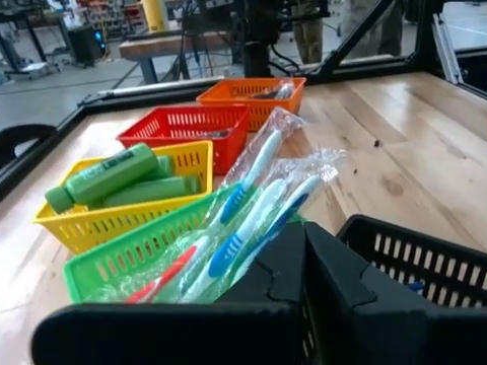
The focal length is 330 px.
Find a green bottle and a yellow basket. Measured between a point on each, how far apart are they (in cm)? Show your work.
Green bottle: pixel (113, 173), depth ~ 31.0 cm
Yellow basket: pixel (81, 227), depth ~ 29.4 cm
Offset across the image ~ 5.3 cm
Depth offset = 31.0 - 29.4 = 1.6 cm
Distance = sqrt(offset across the image**2 + depth offset**2) = sqrt(5.3**2 + 1.6**2) = 5.5 cm
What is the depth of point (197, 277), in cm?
22.1
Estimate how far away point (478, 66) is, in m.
0.734
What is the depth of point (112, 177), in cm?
31.0
